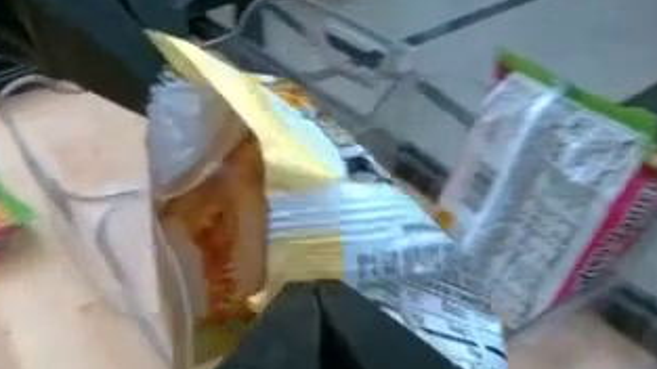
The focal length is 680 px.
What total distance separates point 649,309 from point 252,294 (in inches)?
13.36

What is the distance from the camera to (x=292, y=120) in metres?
0.117

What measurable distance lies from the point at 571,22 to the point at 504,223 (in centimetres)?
249.7

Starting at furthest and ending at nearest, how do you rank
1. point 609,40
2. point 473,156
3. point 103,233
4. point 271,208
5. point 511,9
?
point 511,9 → point 609,40 → point 103,233 → point 473,156 → point 271,208

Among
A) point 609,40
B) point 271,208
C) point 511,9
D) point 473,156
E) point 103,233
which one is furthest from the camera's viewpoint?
point 511,9

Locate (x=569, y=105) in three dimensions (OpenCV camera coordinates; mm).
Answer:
(121, -40, 363)

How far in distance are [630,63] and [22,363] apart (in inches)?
93.89

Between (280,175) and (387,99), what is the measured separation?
1.298 ft

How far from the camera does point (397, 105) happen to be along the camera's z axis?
0.497 meters

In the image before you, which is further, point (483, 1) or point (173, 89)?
point (483, 1)

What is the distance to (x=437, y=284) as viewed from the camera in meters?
0.114

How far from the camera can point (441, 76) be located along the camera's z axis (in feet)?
7.773

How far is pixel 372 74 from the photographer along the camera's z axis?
500 mm

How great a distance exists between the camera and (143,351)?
389 mm

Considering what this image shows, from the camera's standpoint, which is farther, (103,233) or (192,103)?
(103,233)

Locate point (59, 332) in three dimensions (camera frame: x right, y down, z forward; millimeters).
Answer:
(-166, 92, 398)

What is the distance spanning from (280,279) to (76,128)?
0.529m

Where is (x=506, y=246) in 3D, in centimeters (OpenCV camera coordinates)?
(9.7, 3.4, 38.7)

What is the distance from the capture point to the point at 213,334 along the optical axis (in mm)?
118

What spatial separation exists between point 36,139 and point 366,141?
11.29 inches

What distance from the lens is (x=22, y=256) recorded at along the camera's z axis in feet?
1.475

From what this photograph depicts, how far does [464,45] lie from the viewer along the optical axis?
2.545 meters

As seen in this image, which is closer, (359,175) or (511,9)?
(359,175)
